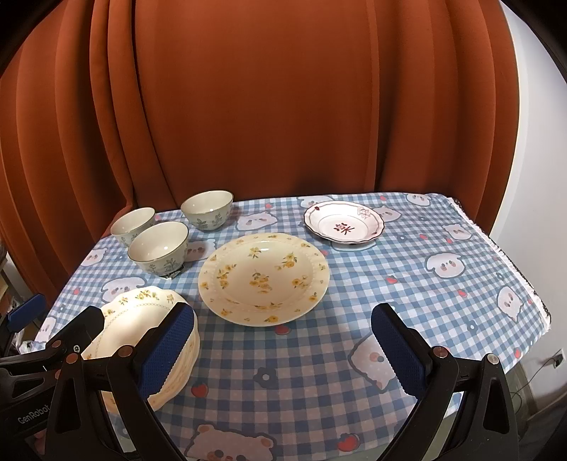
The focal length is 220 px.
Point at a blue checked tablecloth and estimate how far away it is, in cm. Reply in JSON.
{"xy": [408, 270], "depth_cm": 36.6}
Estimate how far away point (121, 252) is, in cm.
45.0
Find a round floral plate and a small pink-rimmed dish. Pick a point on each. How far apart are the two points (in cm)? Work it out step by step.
Round floral plate: pixel (264, 278), depth ~ 36.2 cm
Small pink-rimmed dish: pixel (344, 222), depth ~ 49.5 cm
Gap across the image ~ 20.5 cm
Depth gap = 49.5 - 36.2 = 13.3 cm
Straight-line distance = sqrt(gap across the image**2 + depth gap**2) = sqrt(20.5**2 + 13.3**2) = 24.4 cm
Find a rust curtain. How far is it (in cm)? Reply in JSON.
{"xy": [266, 106], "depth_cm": 45.6}
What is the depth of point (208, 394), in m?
0.21
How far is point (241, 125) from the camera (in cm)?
48.3
